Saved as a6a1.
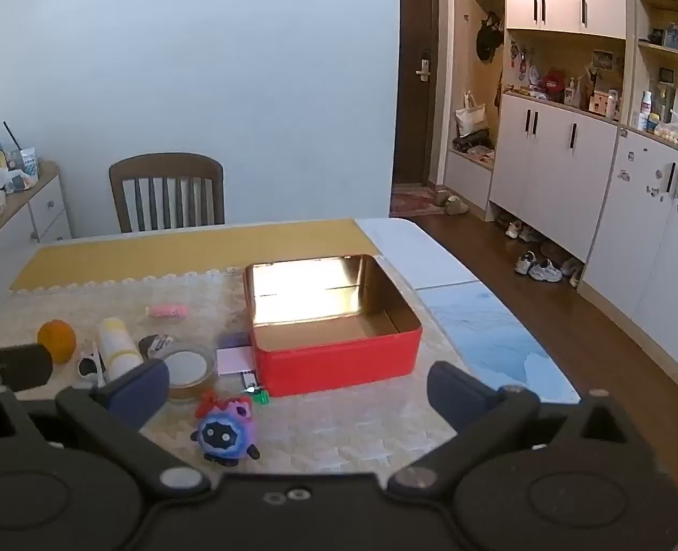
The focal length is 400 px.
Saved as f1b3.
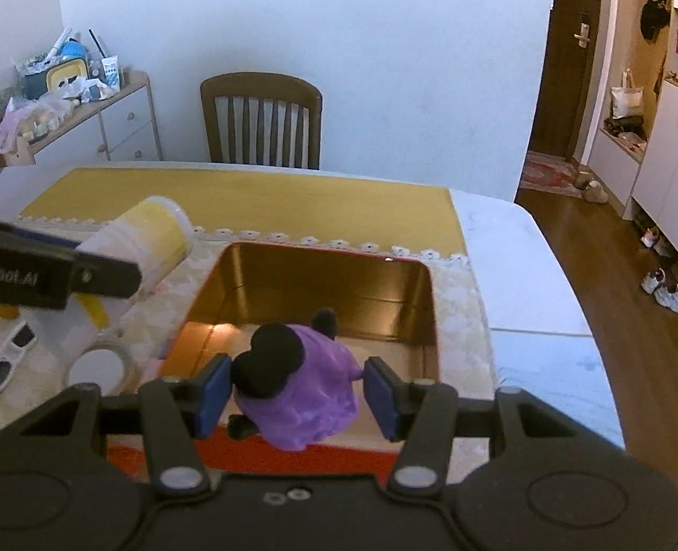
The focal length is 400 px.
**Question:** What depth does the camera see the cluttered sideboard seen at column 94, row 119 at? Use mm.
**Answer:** 888 mm

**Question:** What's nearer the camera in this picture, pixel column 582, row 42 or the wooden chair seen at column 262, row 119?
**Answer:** the wooden chair seen at column 262, row 119

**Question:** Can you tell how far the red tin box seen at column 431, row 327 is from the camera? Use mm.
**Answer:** 298 mm

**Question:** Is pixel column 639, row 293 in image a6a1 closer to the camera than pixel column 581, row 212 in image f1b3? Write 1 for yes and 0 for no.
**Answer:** 1

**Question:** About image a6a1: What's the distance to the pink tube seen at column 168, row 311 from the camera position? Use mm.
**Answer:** 506 mm

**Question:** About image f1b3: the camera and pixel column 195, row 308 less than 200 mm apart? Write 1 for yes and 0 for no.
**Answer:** 0

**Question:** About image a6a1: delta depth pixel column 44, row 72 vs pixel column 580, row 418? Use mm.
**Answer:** 890 mm

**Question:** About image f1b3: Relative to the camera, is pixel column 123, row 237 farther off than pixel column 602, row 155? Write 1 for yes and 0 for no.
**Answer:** 0

